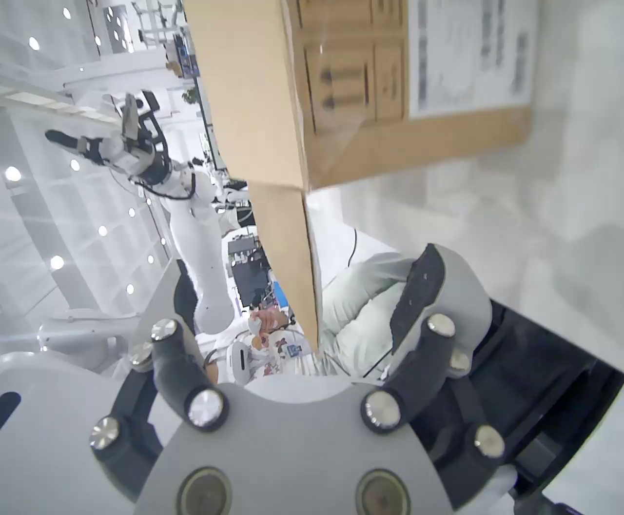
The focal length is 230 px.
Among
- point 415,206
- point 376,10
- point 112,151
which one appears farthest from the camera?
point 112,151

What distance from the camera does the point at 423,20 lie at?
90 millimetres

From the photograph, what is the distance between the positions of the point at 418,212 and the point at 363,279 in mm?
571

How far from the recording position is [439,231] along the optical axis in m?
0.242

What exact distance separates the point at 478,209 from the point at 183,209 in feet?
1.634

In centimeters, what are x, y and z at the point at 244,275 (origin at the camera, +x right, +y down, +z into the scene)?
(-152.1, 65.0, 586.2)

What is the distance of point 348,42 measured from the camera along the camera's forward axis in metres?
0.087

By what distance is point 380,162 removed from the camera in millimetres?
113

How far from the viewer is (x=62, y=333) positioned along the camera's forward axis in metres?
0.390

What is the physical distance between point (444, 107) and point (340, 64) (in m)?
0.059

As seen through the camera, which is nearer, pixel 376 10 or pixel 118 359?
pixel 376 10

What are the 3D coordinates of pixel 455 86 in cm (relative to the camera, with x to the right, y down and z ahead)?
(7.4, -8.1, 10.6)

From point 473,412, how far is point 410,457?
3.3 cm

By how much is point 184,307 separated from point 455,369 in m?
0.102

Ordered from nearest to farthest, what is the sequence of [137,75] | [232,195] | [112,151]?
[112,151] → [232,195] → [137,75]

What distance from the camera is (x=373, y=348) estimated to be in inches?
27.97

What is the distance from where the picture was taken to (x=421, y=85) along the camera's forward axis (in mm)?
102

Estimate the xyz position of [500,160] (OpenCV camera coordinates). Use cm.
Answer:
(14.8, -6.8, 16.4)

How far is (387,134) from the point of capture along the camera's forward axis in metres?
0.108

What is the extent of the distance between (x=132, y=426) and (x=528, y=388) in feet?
2.315

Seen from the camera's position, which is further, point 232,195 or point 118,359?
point 232,195

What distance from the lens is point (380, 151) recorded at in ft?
0.363
